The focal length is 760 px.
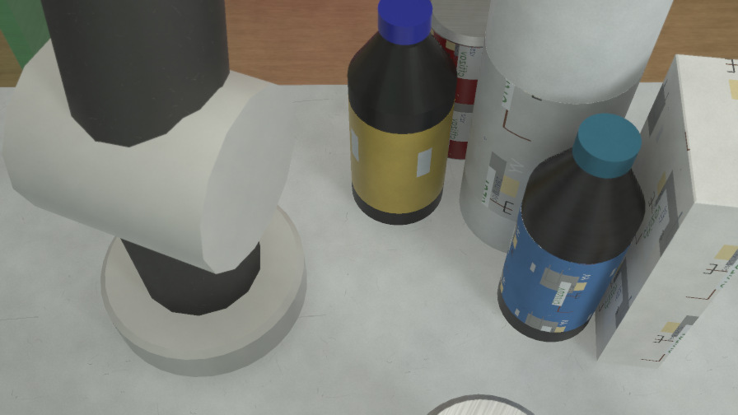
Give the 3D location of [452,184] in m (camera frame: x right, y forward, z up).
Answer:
(0.061, 0.557, 0.017)

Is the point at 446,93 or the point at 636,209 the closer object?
the point at 636,209

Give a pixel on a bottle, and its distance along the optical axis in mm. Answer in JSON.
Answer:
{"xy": [400, 115], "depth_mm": 441}

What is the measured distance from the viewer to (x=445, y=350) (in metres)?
0.484

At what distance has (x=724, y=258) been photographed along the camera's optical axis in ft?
1.199

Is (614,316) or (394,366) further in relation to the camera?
(394,366)

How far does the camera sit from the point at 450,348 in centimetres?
48.5

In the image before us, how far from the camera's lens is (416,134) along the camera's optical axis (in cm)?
45.6

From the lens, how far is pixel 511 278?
0.463 meters

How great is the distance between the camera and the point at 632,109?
1.955 ft

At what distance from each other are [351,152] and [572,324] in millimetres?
179

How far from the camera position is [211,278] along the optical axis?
16.95 inches

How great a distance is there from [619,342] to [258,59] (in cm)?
140.8

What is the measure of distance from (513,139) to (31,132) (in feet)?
0.820

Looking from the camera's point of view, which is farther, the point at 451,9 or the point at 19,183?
the point at 451,9

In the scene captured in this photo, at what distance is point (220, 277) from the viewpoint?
0.434 m

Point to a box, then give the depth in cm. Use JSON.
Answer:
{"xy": [677, 216], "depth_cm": 35.3}

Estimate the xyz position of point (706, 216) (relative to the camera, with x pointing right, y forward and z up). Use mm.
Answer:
(150, 340, -4)

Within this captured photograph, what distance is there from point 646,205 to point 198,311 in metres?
0.262
